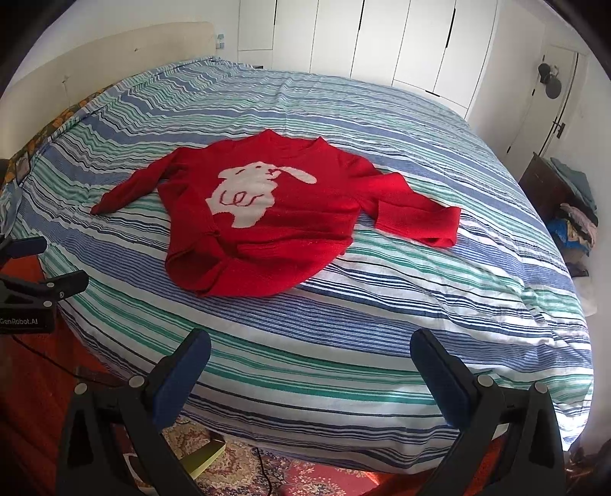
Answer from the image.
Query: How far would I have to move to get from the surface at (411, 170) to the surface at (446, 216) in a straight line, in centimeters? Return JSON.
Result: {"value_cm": 17.8}
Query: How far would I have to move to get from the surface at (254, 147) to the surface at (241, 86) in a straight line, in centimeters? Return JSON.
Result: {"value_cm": 74.9}
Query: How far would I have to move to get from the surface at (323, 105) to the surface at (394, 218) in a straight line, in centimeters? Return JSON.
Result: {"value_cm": 62.8}
